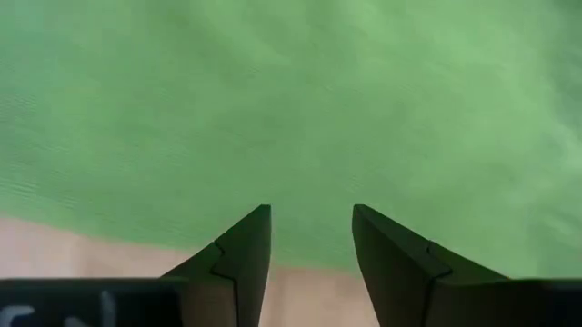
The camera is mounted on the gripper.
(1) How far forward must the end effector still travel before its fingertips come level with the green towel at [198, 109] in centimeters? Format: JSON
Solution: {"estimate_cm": 4.7}
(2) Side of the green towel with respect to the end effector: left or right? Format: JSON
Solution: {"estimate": "left"}
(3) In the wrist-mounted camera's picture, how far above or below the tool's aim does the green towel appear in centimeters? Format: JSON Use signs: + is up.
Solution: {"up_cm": 3.1}
